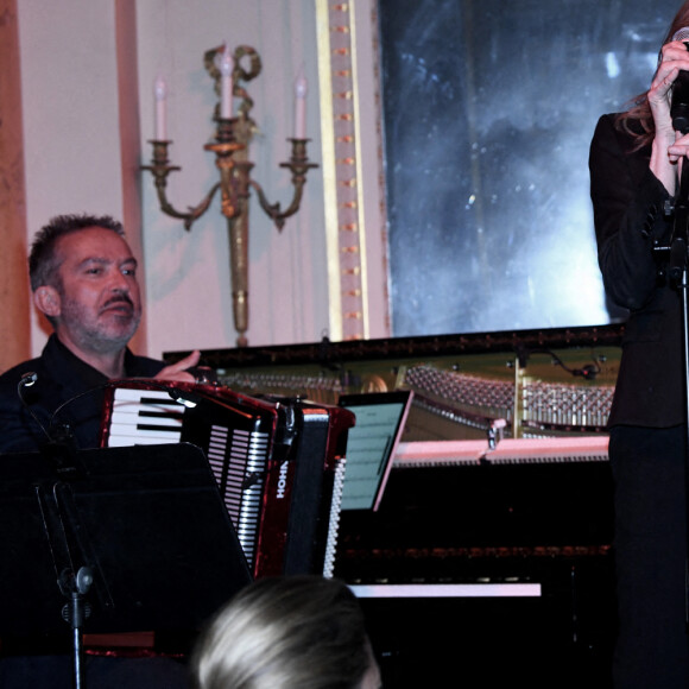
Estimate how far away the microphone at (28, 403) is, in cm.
493.0
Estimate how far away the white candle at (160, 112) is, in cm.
947.7
